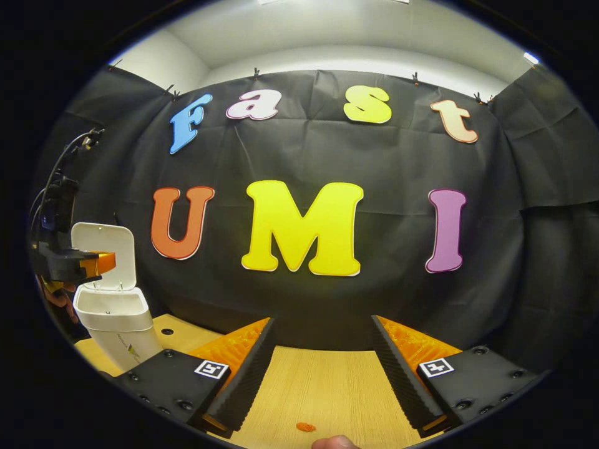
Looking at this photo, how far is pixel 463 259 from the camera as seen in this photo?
0.455m

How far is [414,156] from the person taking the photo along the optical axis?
1.735 feet

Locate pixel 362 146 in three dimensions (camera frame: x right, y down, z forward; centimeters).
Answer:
(19.1, -27.9, 55.8)

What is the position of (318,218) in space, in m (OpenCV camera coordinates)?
(0.051, -0.018, 0.536)

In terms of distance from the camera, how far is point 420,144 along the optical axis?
21.12 inches

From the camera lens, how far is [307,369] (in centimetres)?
46.2

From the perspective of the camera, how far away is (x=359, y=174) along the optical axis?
53.6 centimetres

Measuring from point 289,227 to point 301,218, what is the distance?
4.5 cm

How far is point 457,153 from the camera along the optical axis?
1.668 ft

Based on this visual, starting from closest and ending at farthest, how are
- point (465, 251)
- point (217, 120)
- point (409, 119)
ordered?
1. point (465, 251)
2. point (409, 119)
3. point (217, 120)

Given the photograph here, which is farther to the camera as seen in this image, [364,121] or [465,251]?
[364,121]

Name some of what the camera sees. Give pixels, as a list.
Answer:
- wooden table (323, 386)
- bin (114, 324)
- small orange scrap (304, 427)

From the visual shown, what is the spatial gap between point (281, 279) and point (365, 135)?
577 mm

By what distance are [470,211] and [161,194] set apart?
1.108m

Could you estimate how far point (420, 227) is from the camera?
480 mm

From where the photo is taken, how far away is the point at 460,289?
45.7 cm

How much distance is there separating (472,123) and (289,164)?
0.850 m

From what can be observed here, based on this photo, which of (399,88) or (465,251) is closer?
(465,251)
